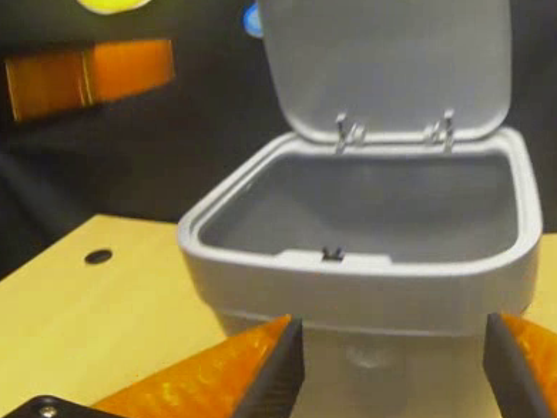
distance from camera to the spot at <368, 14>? Approx. 30.4cm
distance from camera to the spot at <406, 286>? Approx. 18.9cm
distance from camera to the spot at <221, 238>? Approx. 29.4cm
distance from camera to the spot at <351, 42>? Approx. 32.4cm
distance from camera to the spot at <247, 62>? Approx. 61.9cm
